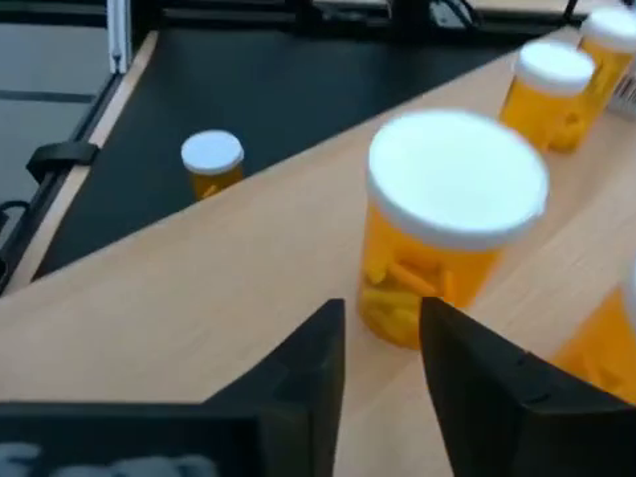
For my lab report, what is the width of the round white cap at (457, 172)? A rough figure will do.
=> 44mm.
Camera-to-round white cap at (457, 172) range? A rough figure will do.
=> 107mm.
